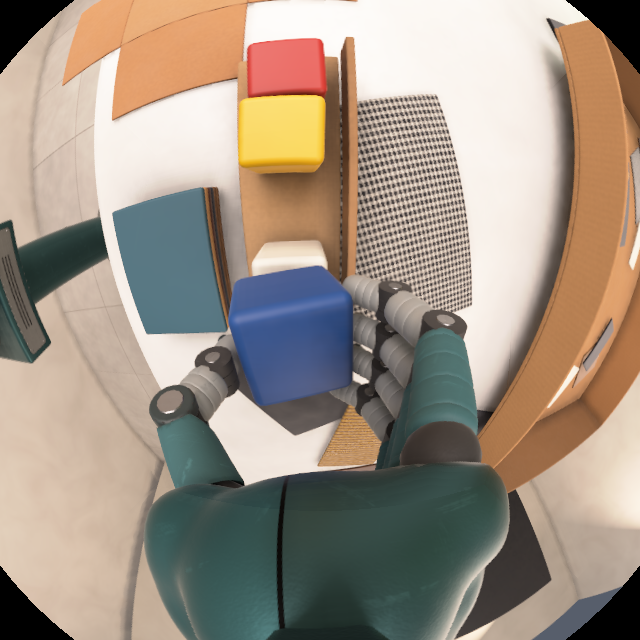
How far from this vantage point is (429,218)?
0.252 metres

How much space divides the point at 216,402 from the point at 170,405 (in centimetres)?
2.3

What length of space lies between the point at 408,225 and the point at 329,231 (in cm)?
9.8

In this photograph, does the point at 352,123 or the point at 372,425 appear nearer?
the point at 372,425

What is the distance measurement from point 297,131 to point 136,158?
0.742 ft

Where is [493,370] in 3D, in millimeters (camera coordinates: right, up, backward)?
(362, -105, -410)

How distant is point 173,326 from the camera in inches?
10.04

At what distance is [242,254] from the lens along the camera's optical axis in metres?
0.267

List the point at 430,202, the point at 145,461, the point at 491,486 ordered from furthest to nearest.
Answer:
the point at 145,461, the point at 430,202, the point at 491,486

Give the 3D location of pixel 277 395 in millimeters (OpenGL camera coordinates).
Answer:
(-23, -41, -127)

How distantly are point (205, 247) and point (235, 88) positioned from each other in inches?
7.31

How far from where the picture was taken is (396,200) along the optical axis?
0.789 feet

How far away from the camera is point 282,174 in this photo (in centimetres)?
20.3

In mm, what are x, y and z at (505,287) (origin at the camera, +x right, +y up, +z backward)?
(301, 53, -312)

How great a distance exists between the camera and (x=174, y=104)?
0.162m

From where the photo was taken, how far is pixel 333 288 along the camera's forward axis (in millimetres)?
115

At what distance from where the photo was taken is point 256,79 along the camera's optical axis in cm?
11.1

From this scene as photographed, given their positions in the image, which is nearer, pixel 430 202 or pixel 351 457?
pixel 430 202

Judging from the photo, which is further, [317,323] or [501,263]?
[501,263]

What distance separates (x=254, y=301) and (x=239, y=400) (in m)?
0.335

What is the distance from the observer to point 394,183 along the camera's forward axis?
230mm

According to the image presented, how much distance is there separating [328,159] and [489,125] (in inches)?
9.26

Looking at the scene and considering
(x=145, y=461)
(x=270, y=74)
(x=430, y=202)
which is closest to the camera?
(x=270, y=74)
